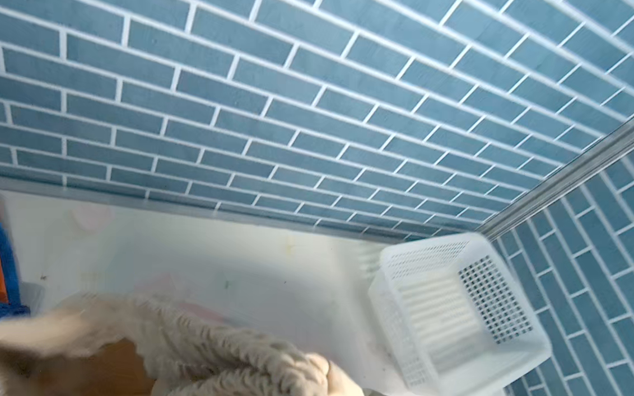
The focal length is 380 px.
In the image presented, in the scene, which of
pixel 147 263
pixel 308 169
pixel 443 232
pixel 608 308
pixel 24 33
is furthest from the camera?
pixel 443 232

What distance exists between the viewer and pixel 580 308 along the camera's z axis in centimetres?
76.0

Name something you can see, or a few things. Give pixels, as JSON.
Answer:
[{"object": "gathered waistband", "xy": [241, 366]}]

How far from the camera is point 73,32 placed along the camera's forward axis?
1.278ft

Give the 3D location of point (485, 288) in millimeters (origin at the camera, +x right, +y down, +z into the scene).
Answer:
(377, 192, 861)

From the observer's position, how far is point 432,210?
0.861 metres

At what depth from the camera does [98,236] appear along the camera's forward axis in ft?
1.827

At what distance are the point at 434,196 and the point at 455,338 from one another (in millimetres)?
291

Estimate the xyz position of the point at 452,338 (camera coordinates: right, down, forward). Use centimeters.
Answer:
(29.0, 28.5, 82.3)

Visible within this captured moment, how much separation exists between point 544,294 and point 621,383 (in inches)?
7.23

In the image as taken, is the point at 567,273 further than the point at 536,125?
Yes

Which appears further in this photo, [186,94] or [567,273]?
[567,273]

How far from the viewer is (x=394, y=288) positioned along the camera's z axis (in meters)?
0.676

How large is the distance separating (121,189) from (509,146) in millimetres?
689

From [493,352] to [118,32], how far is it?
876 mm

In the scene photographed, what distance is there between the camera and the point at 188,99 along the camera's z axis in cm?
49.1

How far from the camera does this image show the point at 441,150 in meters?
0.689

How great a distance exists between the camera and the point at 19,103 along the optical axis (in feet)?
1.436
